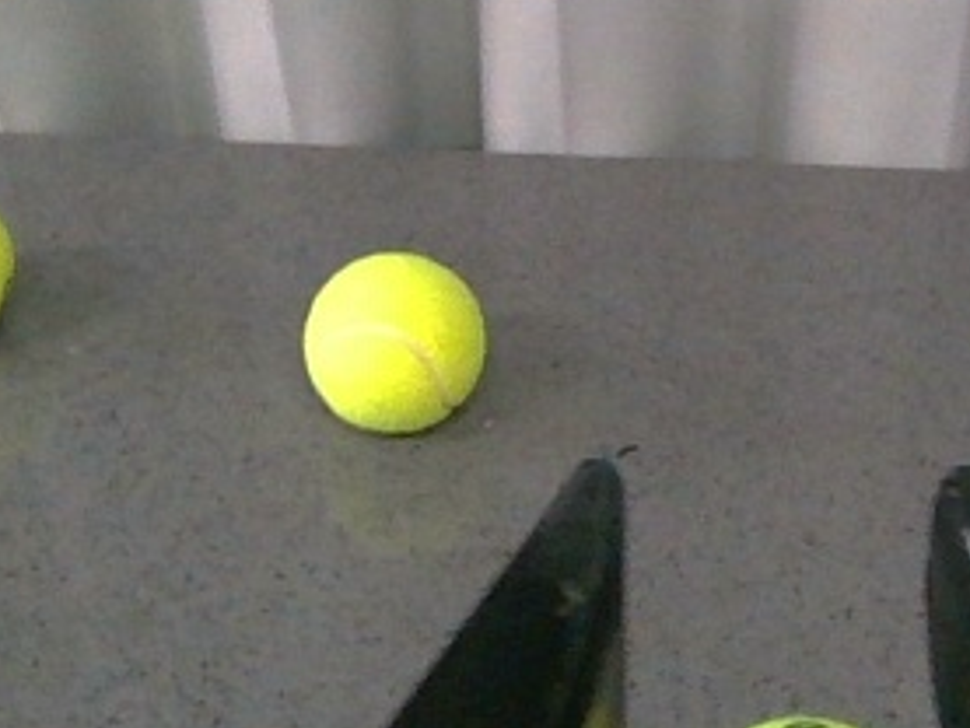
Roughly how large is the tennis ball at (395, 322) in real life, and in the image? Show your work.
Real span ≈ 6.6 cm
Opposite edges: (395, 253), (395, 432)
Span in the image = 432 - 253 = 179 px
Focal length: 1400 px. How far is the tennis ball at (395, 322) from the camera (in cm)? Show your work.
Depth = focal length × real span / span in the image = 1400 × 6.6 / 179 = 51.6 cm
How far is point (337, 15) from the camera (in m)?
0.70
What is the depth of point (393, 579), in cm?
47.0
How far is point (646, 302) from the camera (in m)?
0.61
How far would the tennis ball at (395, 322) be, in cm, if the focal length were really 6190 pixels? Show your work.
Depth = focal length × real span / span in the image = 6190 × 6.6 / 179 = 228.2 cm
